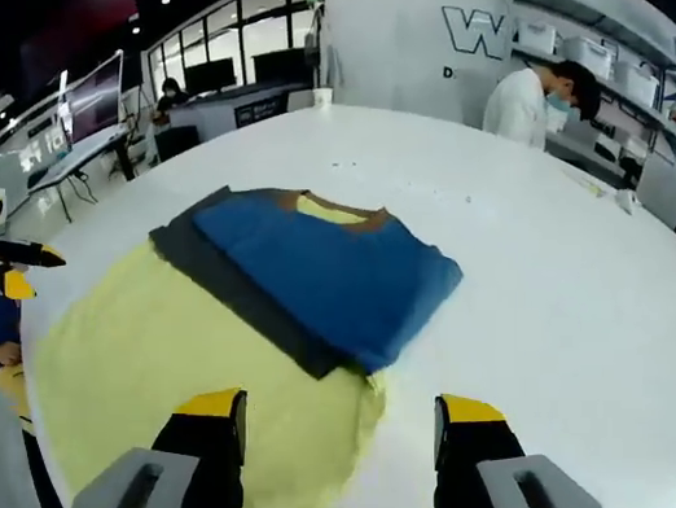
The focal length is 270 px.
Measure how far pixel (486, 274) and the garment @ (323, 274) are from each other. (in millimetres) Digits only.
171

Measure how far pixel (329, 180) and pixel (314, 342) are from each other. (in millimetres) Digits only.
293

Measure how far pixel (382, 351) and pixel (97, 336) are from each other. (in millimetres) Digits only.
282

Measure how far pixel (121, 301) and pixel (412, 232) are from each other. (in millimetres) Digits only.
347

In this picture, how far from the camera is pixel (121, 301)? (in millimetres) Digits only.
232

Give me the range from the camera to the garment @ (323, 274). (in millimetres) Digits only.
249

Distance of pixel (412, 232) from camera < 190 millimetres? True or false?
False.

